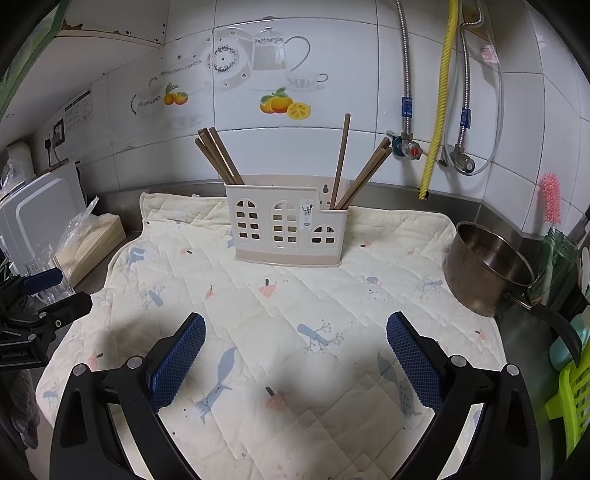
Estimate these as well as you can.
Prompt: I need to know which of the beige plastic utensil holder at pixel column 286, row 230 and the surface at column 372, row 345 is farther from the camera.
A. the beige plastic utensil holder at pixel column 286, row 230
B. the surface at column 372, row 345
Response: A

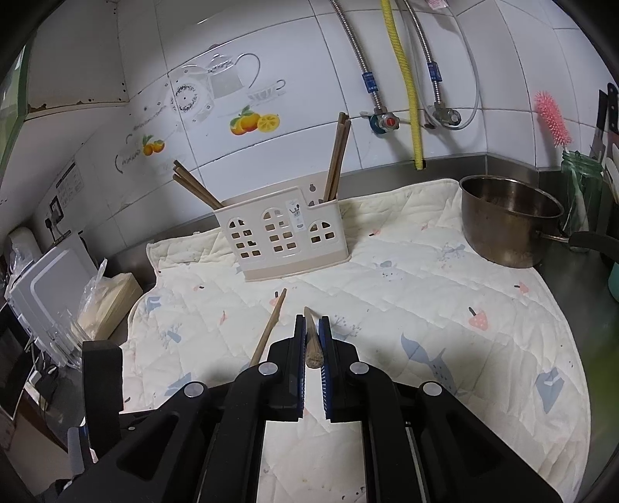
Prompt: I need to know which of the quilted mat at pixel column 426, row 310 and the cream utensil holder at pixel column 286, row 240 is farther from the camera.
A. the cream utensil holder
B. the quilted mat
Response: A

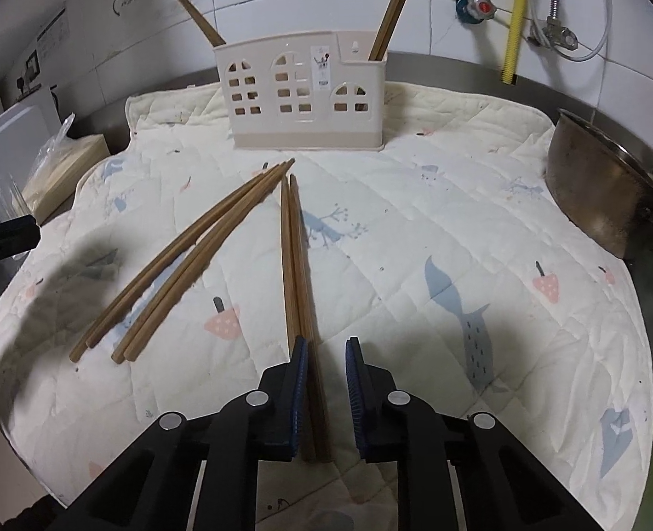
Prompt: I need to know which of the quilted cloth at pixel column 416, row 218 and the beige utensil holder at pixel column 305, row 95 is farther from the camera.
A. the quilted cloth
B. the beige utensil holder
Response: B

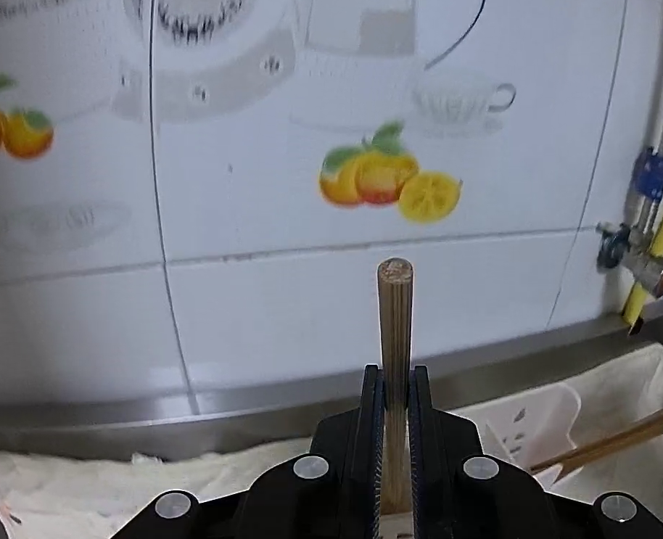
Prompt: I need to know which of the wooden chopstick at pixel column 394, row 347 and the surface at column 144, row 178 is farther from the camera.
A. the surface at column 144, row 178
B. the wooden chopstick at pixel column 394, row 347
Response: A

